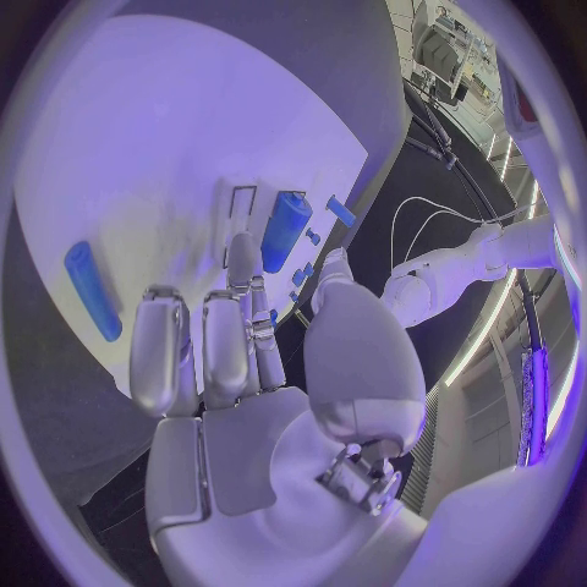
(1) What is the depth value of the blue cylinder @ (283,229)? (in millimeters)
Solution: Approx. 135 millimeters
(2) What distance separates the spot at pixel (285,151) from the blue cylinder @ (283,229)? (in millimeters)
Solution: Approx. 54 millimeters
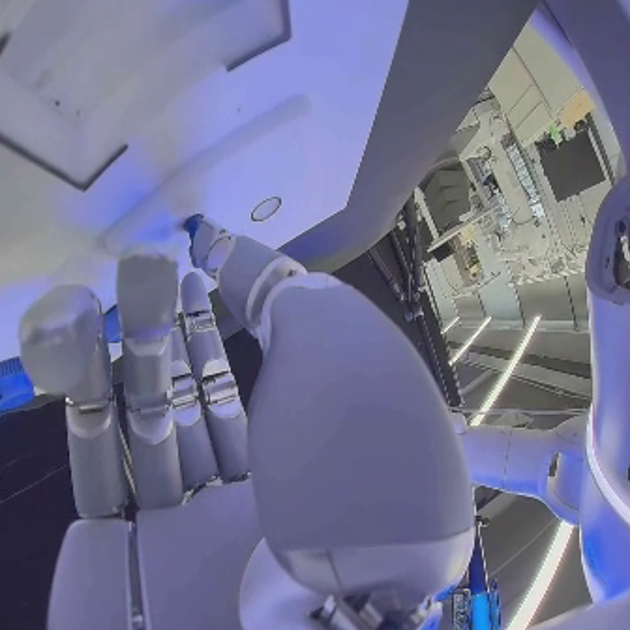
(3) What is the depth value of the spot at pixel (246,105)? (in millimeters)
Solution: Approx. 85 millimeters
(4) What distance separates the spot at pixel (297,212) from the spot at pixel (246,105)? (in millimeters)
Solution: Approx. 128 millimeters
